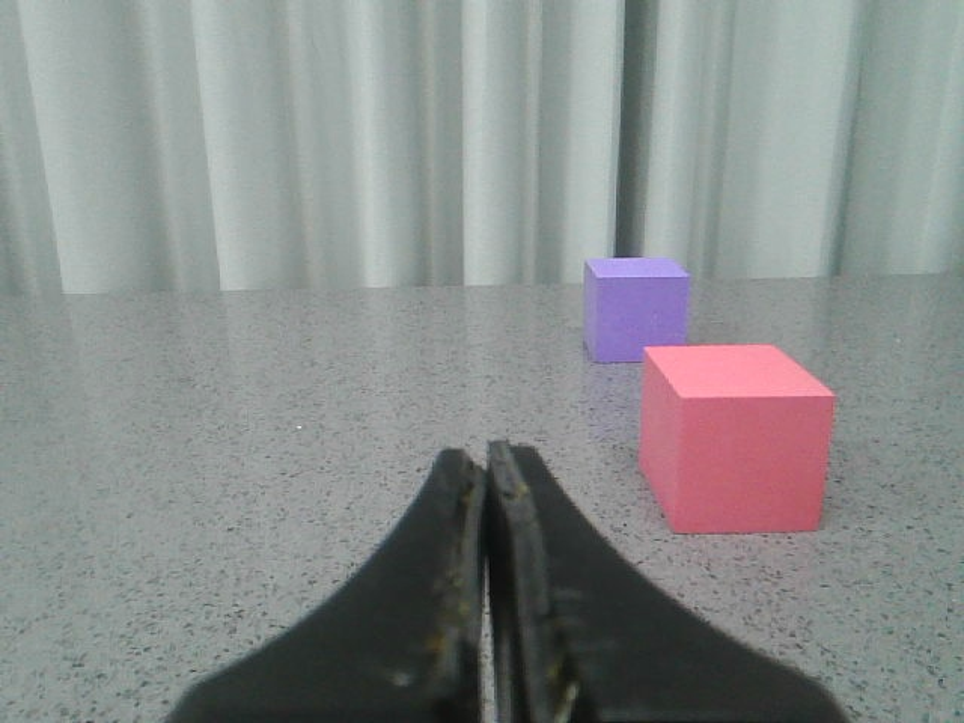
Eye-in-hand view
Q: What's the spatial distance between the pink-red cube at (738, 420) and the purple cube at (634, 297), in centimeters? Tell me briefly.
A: Close to 20.5 cm.
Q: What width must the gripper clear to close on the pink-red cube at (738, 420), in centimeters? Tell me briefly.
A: Looks like 8.1 cm.
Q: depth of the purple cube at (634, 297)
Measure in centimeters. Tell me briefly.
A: 48.4 cm.
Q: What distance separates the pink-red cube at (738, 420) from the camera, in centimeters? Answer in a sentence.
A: The camera is 28.7 cm from the pink-red cube at (738, 420).
